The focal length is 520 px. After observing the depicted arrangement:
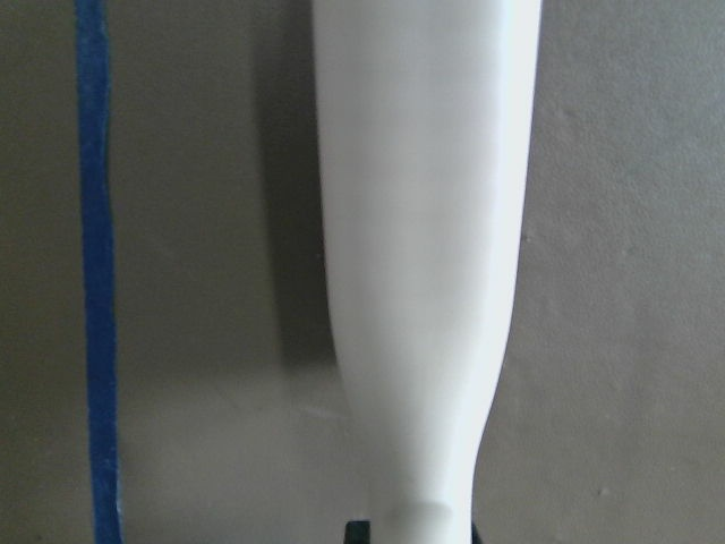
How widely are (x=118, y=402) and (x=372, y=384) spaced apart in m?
0.116

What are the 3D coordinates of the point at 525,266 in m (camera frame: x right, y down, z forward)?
(0.050, -0.001, 0.163)

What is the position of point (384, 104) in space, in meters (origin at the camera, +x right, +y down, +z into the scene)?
(0.004, -0.031, 0.098)

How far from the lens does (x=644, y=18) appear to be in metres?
0.148

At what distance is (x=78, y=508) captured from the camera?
7.26 inches

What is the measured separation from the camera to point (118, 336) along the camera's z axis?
17.1cm

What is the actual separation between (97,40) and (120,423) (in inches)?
4.80

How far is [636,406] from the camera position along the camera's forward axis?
0.172 m

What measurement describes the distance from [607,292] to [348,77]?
110 millimetres

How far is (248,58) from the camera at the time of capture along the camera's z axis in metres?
0.153

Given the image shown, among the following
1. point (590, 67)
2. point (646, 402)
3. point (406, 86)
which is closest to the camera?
point (406, 86)

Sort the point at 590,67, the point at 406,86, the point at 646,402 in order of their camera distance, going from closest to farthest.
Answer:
the point at 406,86, the point at 590,67, the point at 646,402

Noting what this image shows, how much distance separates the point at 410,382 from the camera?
0.315 feet

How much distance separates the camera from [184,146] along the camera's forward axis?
0.159 metres

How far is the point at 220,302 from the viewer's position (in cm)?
16.9

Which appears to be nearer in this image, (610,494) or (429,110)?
(429,110)

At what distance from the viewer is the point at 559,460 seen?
176 mm

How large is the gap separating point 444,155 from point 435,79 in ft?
0.046

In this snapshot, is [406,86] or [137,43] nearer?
[406,86]

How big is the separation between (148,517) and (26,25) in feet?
0.538

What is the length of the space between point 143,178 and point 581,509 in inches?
7.14

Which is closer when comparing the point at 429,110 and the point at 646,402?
the point at 429,110

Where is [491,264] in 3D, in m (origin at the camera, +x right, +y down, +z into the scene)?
(0.025, -0.001, 0.102)
